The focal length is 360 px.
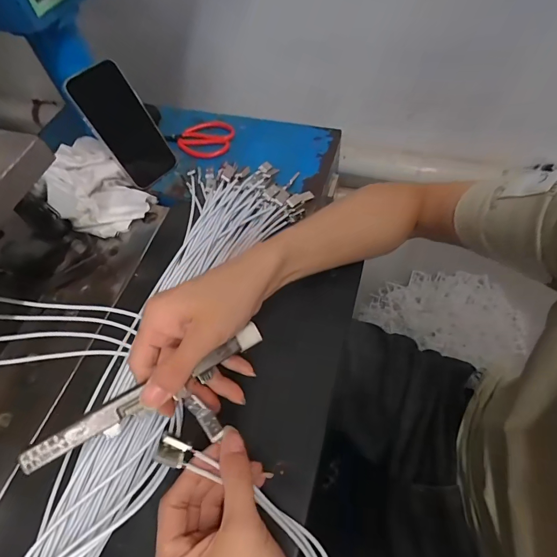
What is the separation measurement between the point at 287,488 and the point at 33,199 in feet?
1.386

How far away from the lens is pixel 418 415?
50.2 cm

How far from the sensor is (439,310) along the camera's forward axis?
993mm

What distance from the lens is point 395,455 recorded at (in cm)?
49.5

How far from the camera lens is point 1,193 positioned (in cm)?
27.1

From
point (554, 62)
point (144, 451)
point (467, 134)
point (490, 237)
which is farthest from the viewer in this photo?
point (467, 134)

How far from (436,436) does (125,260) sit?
0.460 m

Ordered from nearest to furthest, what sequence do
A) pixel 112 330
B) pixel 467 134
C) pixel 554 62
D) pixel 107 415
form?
pixel 107 415
pixel 112 330
pixel 554 62
pixel 467 134

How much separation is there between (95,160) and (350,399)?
515mm

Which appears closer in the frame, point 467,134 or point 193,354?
point 193,354

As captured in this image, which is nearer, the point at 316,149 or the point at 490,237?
the point at 490,237

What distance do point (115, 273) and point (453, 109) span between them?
0.787m

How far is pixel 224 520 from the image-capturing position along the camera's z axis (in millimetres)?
242

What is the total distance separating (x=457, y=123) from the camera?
854mm

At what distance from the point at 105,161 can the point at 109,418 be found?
0.356 meters

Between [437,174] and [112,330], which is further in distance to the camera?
[437,174]

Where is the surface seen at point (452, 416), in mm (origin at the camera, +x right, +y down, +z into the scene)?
(233, 184, 489)

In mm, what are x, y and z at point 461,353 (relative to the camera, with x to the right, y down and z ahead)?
(463, 191, 925)

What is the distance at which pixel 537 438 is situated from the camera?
34.2cm

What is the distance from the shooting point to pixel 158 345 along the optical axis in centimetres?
27.9

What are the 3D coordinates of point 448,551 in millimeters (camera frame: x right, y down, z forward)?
(203, 326, 436)

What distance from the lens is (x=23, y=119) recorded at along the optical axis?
1.141m

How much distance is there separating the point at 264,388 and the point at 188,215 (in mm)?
250
